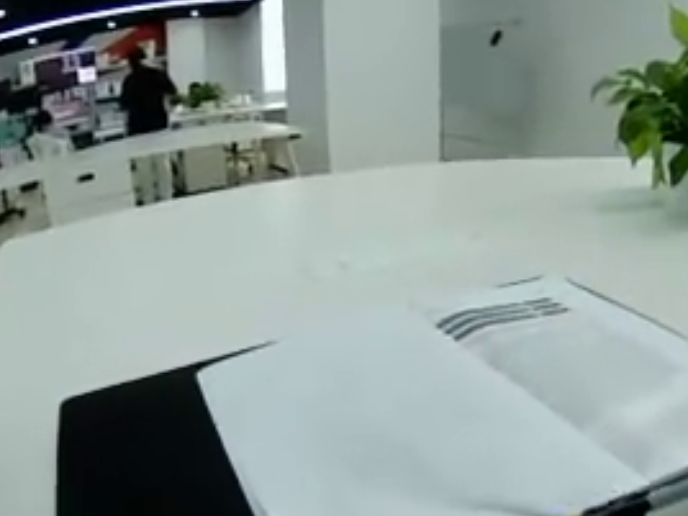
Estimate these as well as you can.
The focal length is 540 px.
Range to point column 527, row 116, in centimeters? Looks like 321 centimeters.
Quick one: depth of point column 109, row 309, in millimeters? I'd say 537 millimeters.
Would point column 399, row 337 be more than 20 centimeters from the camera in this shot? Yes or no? yes
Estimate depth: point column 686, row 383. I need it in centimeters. Around 32 centimeters.
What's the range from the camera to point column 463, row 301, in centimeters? 47 centimeters.
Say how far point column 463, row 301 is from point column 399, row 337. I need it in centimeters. Around 9 centimeters.
